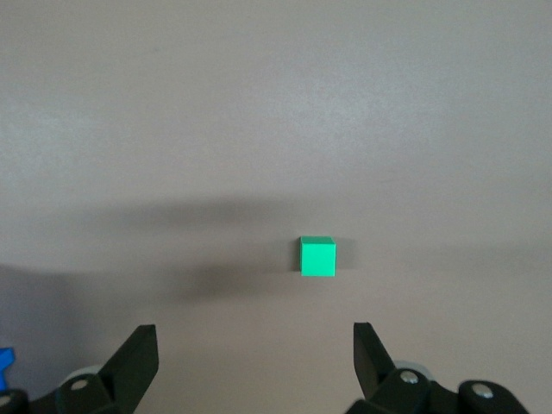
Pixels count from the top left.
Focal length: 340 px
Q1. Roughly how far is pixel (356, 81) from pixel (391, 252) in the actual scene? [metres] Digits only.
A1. 0.190

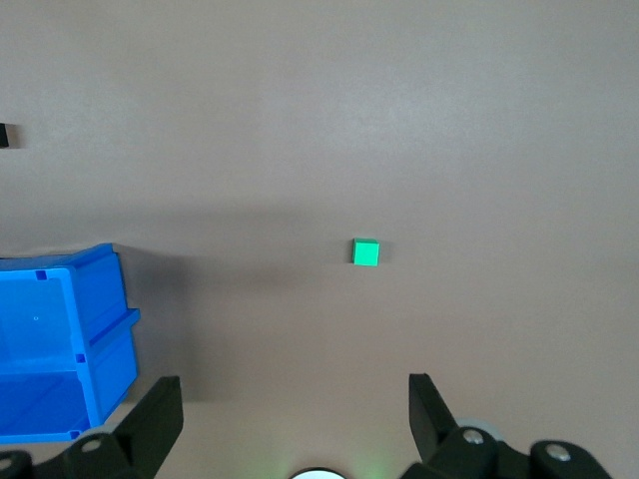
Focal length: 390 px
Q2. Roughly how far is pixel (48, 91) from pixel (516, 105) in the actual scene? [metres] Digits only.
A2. 0.693

